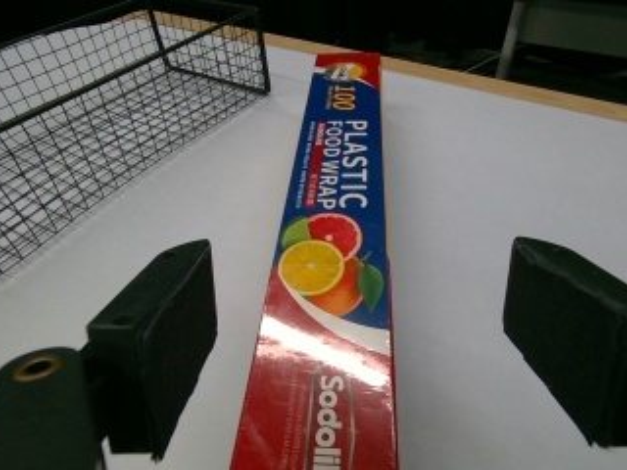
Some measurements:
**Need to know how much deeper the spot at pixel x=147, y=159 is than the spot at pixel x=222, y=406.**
My estimate is 5.7 inches.

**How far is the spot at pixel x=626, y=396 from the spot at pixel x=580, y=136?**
I get 13.4 inches.

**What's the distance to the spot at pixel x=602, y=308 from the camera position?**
Estimated at 2.7 inches.

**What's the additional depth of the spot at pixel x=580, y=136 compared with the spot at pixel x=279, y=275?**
Around 6.2 inches deeper.

